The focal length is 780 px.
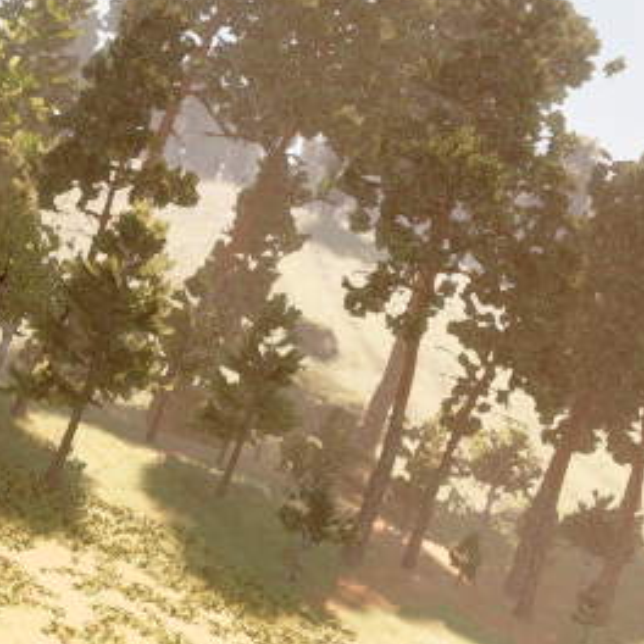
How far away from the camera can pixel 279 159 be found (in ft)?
200

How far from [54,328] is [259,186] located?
28805 millimetres

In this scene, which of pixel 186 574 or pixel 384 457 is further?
pixel 384 457

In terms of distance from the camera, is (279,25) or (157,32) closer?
(157,32)

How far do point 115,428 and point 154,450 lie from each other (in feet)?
13.9

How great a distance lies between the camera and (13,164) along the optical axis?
4911cm

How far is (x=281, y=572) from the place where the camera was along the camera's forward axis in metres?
40.3

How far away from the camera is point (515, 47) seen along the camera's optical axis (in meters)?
46.5

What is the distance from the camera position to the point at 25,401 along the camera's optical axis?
4103 centimetres

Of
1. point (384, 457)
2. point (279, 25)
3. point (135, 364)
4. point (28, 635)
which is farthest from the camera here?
point (279, 25)

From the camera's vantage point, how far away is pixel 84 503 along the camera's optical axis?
119ft

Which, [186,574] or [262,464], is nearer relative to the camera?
[186,574]

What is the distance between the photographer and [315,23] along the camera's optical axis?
54.8m

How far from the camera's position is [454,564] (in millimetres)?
51941

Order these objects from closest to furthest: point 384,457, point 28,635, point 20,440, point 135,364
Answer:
point 28,635, point 135,364, point 20,440, point 384,457

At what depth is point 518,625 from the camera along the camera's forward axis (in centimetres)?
5094

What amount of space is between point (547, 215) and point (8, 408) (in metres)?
33.2

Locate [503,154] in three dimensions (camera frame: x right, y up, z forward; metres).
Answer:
(10.50, 10.32, 47.87)

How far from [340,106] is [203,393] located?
81.2 feet

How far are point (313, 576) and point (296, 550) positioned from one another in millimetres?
1913

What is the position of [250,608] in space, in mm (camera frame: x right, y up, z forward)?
(-3408, -11892, 35183)

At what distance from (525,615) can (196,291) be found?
27.9 meters

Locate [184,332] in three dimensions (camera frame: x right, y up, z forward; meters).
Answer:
(-9.27, -0.46, 50.69)
